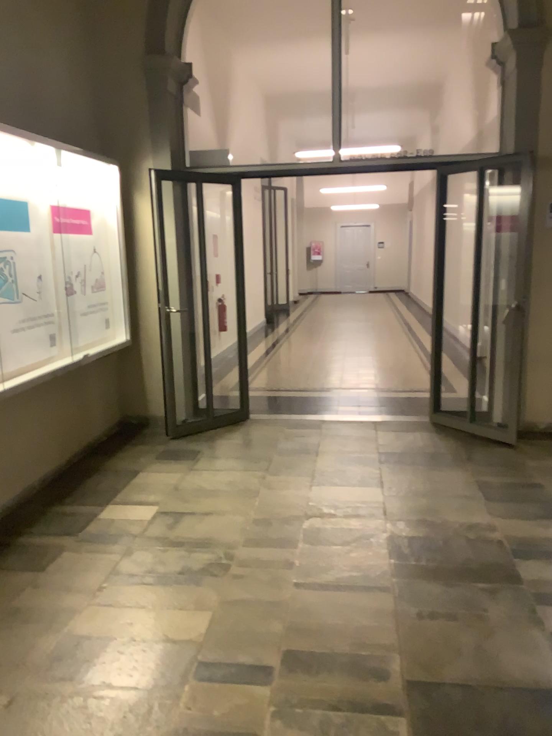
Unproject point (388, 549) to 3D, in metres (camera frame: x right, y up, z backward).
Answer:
(0.57, -0.96, -3.05)

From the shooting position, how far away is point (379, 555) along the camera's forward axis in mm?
3000

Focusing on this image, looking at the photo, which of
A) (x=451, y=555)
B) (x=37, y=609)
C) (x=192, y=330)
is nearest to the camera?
(x=37, y=609)

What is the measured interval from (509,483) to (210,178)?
10.4 ft

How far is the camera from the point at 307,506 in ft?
11.7

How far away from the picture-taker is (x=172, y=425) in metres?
4.97

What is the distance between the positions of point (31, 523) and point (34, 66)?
9.13 feet

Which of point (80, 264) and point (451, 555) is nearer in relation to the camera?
point (451, 555)

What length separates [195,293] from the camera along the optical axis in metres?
5.00

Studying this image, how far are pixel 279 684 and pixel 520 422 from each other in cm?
328

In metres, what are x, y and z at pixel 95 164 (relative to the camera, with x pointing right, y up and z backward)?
(-1.27, 1.39, -4.26)

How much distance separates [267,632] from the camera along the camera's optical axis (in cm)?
242

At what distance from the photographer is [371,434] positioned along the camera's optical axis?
16.1 ft

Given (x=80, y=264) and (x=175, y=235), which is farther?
(x=175, y=235)

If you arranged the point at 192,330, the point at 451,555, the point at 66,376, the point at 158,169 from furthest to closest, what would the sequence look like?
the point at 192,330
the point at 158,169
the point at 66,376
the point at 451,555

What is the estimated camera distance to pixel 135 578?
286 cm

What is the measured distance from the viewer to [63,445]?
163 inches

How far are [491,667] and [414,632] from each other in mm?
312

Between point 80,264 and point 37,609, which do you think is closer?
point 37,609

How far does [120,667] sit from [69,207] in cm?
294

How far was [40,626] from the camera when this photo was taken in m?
2.51

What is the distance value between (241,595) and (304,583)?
30cm

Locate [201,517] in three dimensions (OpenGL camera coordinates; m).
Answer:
(-0.42, -0.91, -3.47)
